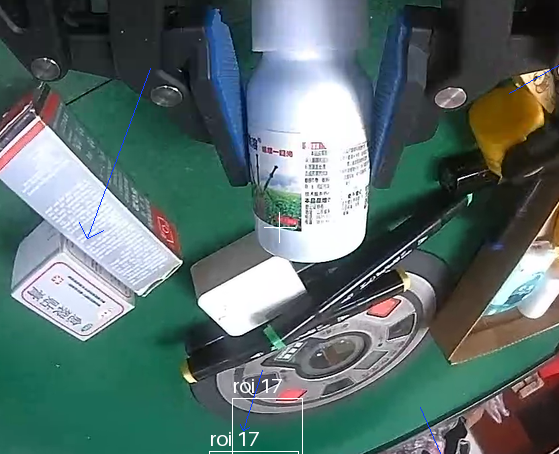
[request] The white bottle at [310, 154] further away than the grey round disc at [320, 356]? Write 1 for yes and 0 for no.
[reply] 0
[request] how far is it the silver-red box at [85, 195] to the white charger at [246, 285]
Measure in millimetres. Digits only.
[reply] 95
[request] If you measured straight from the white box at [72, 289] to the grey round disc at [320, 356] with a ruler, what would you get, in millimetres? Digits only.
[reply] 219
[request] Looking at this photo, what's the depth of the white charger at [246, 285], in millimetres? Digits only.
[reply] 202
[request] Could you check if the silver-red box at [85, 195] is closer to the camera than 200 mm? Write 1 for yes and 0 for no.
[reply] 1
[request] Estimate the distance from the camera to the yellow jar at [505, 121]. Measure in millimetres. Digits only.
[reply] 177
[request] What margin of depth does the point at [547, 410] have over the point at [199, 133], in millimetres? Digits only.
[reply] 1689
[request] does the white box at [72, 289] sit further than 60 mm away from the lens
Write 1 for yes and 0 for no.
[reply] 1
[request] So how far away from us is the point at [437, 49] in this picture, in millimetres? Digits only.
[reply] 73
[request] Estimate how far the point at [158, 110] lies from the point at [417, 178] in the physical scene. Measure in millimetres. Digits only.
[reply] 144
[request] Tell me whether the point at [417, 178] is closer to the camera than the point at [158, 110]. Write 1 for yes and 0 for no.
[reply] 0
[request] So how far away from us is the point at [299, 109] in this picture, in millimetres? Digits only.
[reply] 95
